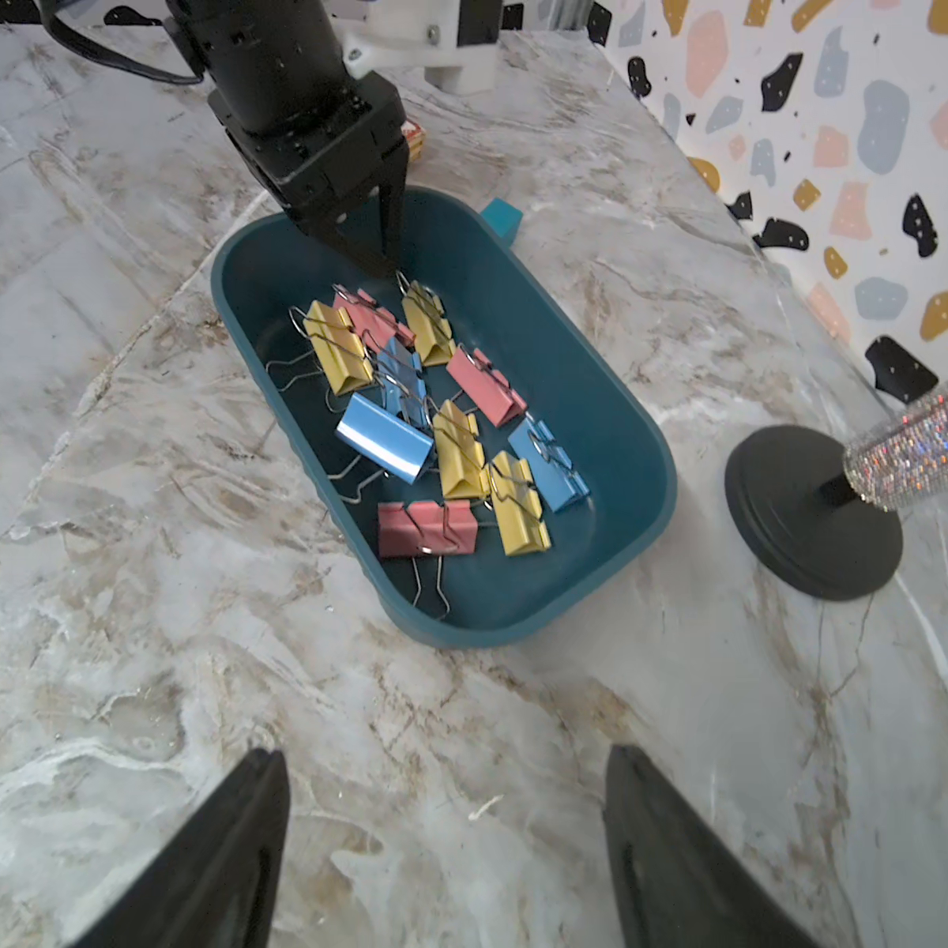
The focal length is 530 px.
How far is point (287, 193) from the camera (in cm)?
23.1
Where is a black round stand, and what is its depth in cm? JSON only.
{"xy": [823, 538], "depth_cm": 32.0}
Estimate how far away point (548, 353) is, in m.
0.310
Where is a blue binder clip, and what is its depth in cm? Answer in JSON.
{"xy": [402, 380], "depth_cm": 32.1}
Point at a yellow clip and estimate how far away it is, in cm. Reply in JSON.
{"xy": [517, 502], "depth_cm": 28.6}
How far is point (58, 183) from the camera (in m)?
0.363
